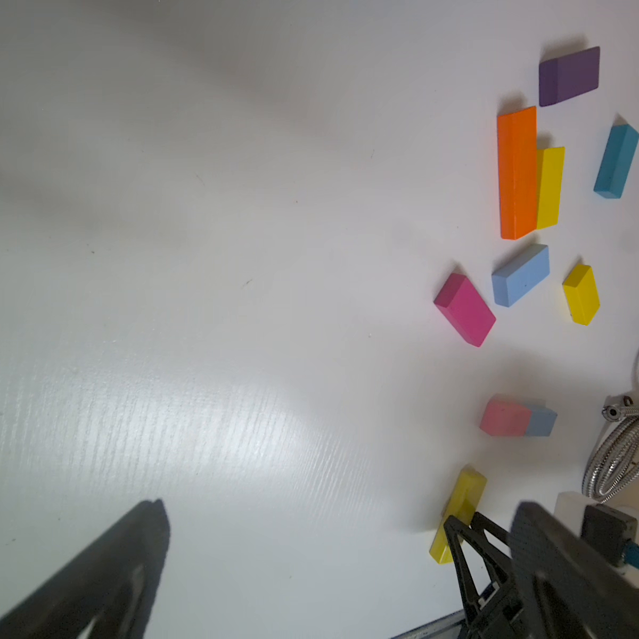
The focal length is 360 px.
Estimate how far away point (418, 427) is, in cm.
30.8
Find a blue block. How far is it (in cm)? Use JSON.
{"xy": [623, 140], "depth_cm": 34.2}
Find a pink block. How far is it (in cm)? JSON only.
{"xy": [459, 300], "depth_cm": 27.6}
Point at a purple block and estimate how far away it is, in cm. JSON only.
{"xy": [570, 74], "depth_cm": 27.8}
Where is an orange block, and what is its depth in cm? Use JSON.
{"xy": [516, 125], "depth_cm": 26.2}
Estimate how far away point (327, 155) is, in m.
0.206
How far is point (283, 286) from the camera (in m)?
0.211
